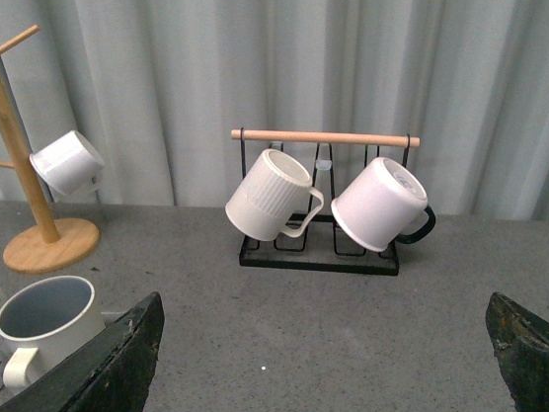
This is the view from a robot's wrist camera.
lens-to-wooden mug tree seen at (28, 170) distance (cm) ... 53.7
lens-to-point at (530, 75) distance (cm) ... 58.6
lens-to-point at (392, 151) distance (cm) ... 54.6
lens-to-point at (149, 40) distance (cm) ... 58.4
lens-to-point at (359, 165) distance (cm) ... 59.4
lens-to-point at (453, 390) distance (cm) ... 38.0
